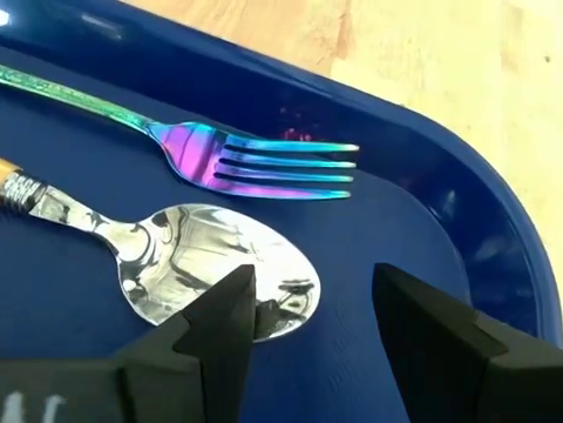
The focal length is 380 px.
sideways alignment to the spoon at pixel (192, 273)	left: 3.5 centimetres
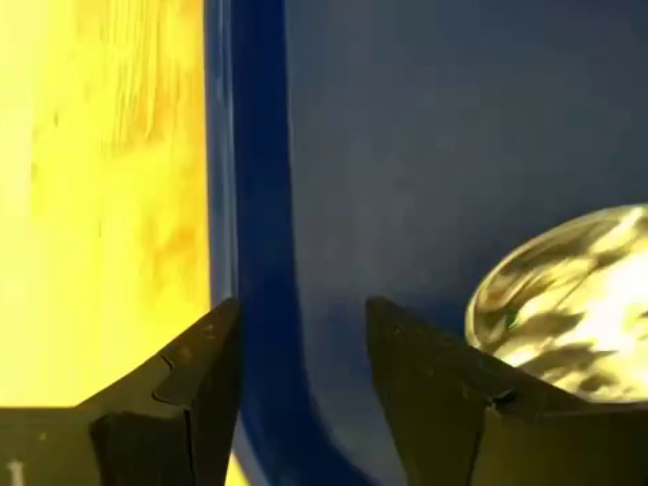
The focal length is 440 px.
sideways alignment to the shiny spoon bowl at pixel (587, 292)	right: 6.7 centimetres
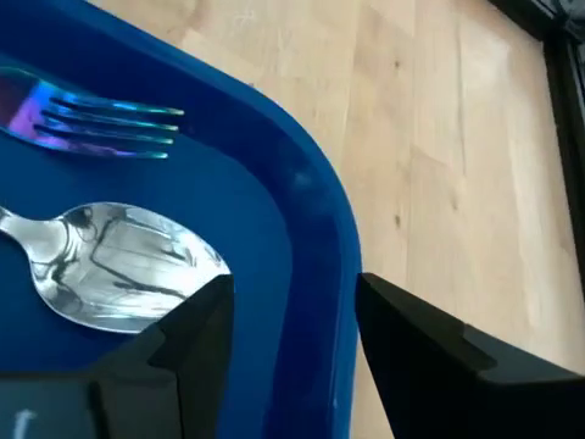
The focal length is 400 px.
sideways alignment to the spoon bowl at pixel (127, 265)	left: 5.2 centimetres
